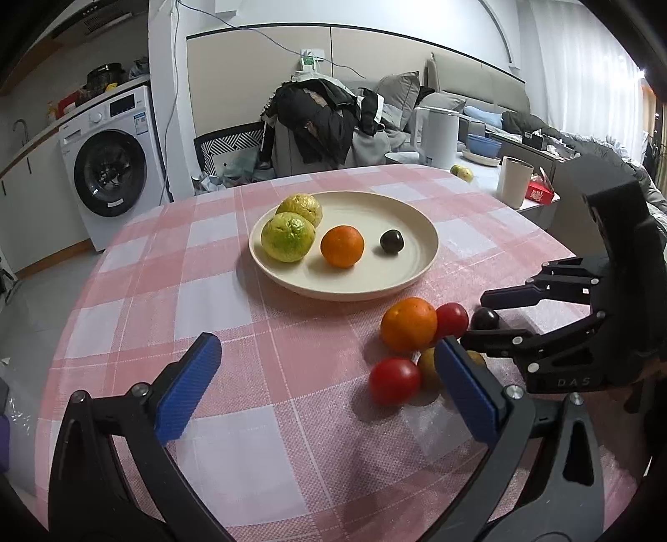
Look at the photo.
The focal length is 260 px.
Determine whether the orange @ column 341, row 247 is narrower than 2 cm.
no
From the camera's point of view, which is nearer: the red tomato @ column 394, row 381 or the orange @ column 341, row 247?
red tomato
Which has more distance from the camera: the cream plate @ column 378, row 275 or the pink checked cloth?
cream plate
